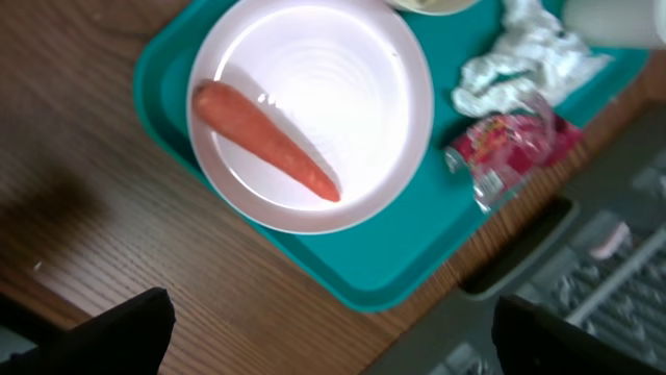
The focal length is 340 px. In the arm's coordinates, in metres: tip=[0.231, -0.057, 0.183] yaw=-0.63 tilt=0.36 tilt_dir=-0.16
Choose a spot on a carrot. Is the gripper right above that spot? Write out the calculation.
Carrot: pixel (223, 107)
Going straight down, the gripper lands at: (257, 166)
Gap right in the image: about -0.022 m
Gap up in the image: about 0.046 m
Image right, in the arm's axes = (cos(yaw), sin(yaw)) = (cos(-0.63), sin(-0.63)) = (0.808, -0.589)
Image up, in the arm's axes = (-sin(yaw), cos(yaw)) = (0.589, 0.808)
Move = gap right * image right + gap up * image up = -0.022 * (0.808, -0.589) + 0.046 * (0.589, 0.808) = (0.009, 0.050) m
New position = tip + move = (0.231, -0.057) + (0.009, 0.050) = (0.240, -0.007) m
Distance to move = sqrt(0.009^2 + 0.050^2) = 0.051 m
Lined up (within 0.02 m)? 0.051 >= 0.02, so no
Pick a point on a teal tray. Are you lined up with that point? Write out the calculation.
Teal tray: pixel (373, 260)
Going straight down, the gripper lands at: (257, 166)
Gap right in the image: about 0.104 m
Gap up in the image: about -0.100 m
Image right, in the arm's axes = (cos(yaw), sin(yaw)) = (cos(-0.63), sin(-0.63)) = (0.808, -0.589)
Image up, in the arm's axes = (-sin(yaw), cos(yaw)) = (0.589, 0.808)
Move = gap right * image right + gap up * image up = 0.104 * (0.808, -0.589) + (-0.100) * (0.589, 0.808) = (0.025, -0.142) m
New position = tip + move = (0.231, -0.057) + (0.025, -0.142) = (0.256, -0.199) m
Distance to move = sqrt(0.025^2 + (-0.142)^2) = 0.144 m
Lined up (within 0.02 m)? 0.144 >= 0.02, so no
